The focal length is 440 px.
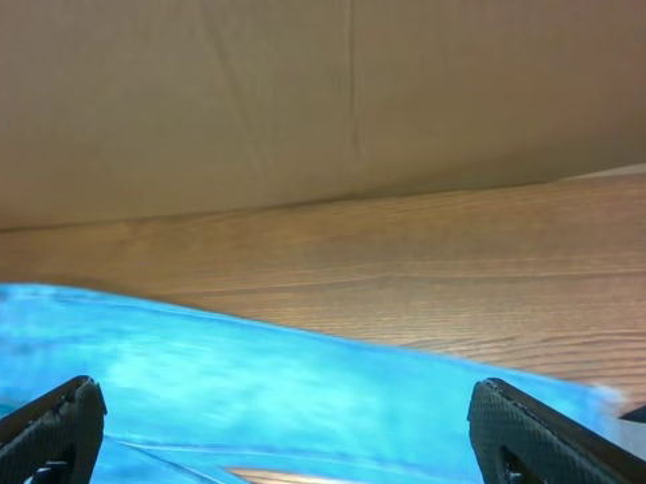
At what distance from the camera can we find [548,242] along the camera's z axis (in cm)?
64.6

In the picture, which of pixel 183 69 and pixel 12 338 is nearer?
pixel 183 69

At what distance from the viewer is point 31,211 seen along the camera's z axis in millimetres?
753

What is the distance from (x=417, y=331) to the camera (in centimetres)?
59.4

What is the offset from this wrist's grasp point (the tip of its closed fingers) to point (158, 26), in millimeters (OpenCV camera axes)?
(-155, -249, 322)

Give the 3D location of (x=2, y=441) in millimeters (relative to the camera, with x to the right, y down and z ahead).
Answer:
(-48, 30, 61)

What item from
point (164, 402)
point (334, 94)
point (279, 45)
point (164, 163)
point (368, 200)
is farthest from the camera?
point (368, 200)

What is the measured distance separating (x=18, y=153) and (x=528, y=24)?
2.224 ft

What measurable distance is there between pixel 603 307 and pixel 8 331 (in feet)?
2.781

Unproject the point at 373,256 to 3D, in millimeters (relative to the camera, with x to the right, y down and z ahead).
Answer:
(75, 21, 673)

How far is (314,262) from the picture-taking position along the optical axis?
68.1 cm

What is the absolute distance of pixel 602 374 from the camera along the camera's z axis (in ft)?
1.752

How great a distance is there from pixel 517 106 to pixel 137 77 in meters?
0.472

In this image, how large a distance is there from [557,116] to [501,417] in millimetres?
626

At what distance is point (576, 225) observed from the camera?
0.657m

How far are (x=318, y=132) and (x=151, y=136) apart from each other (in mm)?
226

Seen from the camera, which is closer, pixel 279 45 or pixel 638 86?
pixel 279 45

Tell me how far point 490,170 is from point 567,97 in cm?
15.0

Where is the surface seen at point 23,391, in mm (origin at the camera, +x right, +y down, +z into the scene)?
(-438, 220, 600)

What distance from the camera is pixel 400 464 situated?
503 millimetres

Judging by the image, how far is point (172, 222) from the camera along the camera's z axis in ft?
2.545

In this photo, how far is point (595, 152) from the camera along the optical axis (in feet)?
2.264

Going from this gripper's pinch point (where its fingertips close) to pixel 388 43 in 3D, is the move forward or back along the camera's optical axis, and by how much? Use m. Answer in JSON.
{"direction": "forward", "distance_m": 0.374}

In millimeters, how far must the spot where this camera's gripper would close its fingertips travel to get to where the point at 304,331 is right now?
528

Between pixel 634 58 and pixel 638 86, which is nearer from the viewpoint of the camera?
pixel 634 58

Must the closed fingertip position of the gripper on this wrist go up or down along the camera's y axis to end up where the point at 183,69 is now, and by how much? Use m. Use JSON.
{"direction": "up", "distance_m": 0.226}

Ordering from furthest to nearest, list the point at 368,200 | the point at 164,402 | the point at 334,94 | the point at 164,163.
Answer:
the point at 368,200
the point at 164,163
the point at 164,402
the point at 334,94
